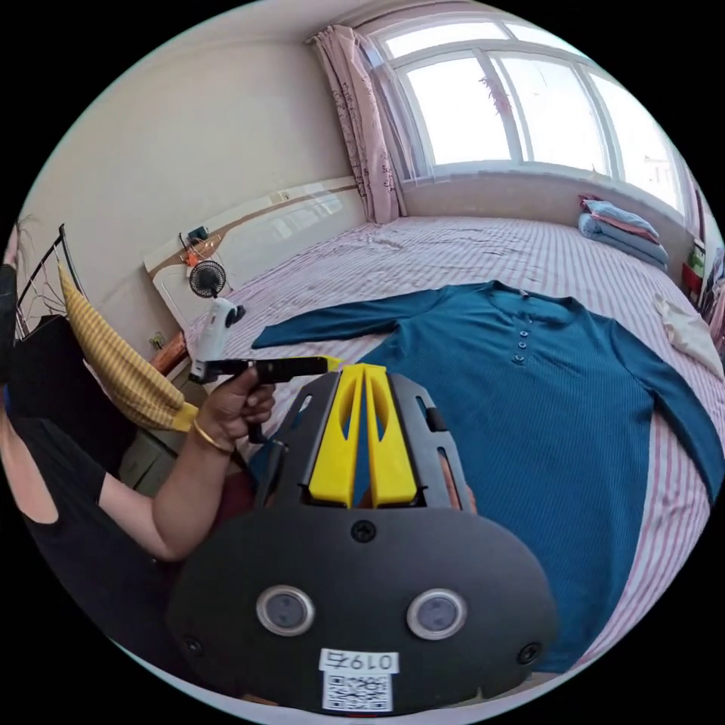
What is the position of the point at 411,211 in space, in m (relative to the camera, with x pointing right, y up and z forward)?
(0.623, 2.164, 2.432)

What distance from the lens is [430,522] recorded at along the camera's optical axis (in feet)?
0.15

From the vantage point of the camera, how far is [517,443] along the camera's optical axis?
313 millimetres

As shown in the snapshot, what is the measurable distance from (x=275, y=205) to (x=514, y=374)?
8.556 feet

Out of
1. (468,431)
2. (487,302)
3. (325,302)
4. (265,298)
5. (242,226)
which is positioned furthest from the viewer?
(242,226)

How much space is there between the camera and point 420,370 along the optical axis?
0.51 metres

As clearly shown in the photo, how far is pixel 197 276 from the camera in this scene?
1.07 m

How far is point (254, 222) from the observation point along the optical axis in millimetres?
1696

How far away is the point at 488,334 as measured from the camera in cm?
52.4

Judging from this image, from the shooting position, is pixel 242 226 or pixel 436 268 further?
pixel 242 226

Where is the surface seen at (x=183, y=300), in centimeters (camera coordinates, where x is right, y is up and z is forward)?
(-167.8, 62.6, 145.4)

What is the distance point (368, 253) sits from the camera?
59.36 inches

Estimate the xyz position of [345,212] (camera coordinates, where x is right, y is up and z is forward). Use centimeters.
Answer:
(-27.3, 206.3, 236.6)

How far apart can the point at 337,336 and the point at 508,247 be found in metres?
1.16

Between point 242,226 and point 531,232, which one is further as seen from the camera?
point 242,226

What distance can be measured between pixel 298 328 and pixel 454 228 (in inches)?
65.70

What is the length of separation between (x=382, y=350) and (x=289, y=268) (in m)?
1.73

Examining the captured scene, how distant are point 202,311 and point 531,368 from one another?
7.748 feet

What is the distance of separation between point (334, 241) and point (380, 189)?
1017 mm

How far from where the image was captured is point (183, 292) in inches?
56.45

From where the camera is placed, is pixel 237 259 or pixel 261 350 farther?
pixel 237 259

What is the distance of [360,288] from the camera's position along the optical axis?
1.02m

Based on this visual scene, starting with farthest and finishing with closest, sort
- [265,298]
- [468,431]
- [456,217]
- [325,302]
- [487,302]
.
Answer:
1. [456,217]
2. [265,298]
3. [325,302]
4. [487,302]
5. [468,431]
